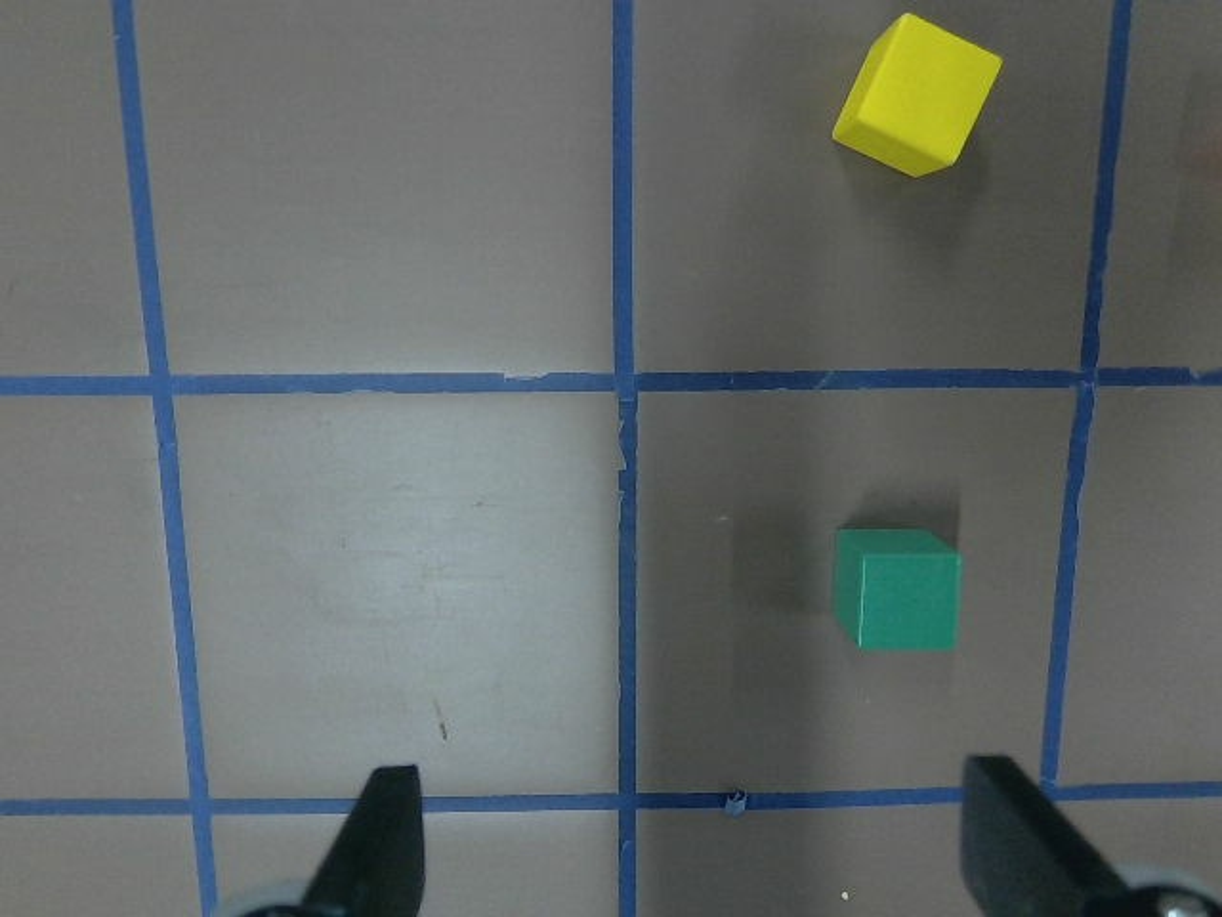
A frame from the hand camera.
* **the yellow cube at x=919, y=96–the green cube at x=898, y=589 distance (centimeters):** 23
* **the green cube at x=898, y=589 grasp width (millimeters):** 65
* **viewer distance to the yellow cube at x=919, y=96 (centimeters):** 39
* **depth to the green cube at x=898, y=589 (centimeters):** 43
